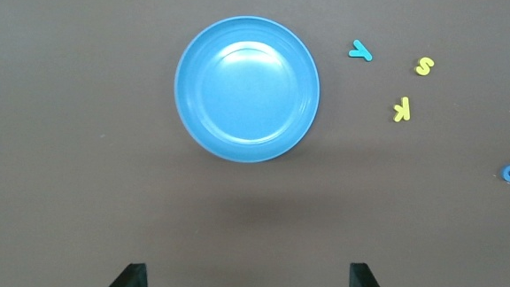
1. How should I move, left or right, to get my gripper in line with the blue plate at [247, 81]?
Left.
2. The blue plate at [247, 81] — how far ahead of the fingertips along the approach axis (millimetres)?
329 mm.
